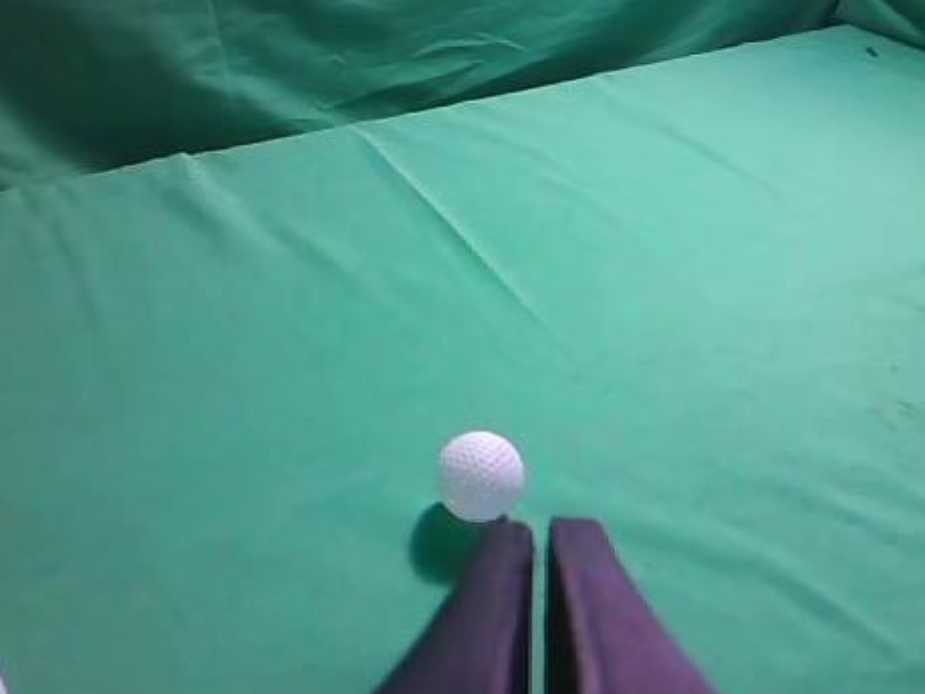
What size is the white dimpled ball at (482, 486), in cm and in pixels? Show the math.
True span ~ 3.9 cm
Edges: (482, 432), (482, 521)
Span in pixels = 521 - 432 = 89 px
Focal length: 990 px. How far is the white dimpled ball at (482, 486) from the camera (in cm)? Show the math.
Depth = focal length * true span / span in pixels = 990 * 3.9 / 89 = 43.4 cm
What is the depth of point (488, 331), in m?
0.570
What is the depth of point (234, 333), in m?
0.558
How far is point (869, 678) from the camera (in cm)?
39.5
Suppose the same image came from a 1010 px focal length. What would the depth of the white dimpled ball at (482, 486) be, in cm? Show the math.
Depth = focal length * true span / span in pixels = 1010 * 3.9 / 89 = 44.3 cm
